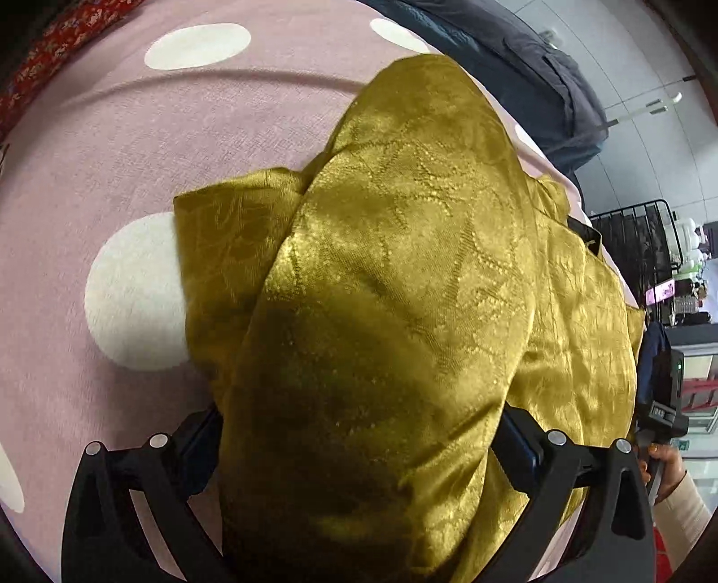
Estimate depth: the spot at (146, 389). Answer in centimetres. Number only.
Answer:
8.6
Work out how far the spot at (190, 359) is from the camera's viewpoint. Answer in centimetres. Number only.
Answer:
9.5
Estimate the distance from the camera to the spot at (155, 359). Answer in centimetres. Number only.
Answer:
9.0
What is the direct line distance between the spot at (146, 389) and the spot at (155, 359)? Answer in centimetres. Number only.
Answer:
1.4
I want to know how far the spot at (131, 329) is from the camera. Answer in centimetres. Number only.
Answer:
8.6
